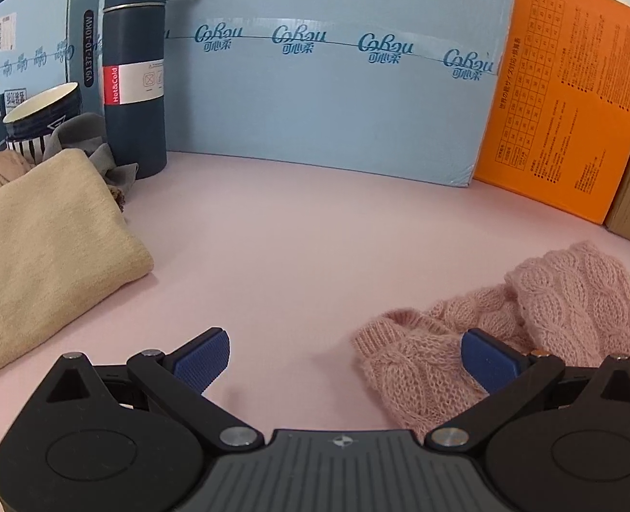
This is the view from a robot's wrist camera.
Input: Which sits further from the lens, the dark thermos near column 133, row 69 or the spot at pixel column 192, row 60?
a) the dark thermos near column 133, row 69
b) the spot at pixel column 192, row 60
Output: b
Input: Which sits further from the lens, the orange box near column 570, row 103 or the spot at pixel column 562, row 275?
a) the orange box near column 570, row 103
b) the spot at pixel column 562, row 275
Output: a
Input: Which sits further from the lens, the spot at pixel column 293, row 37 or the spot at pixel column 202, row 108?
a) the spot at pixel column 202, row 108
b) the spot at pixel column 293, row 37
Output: a
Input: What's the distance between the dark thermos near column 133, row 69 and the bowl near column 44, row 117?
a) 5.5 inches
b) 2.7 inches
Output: a
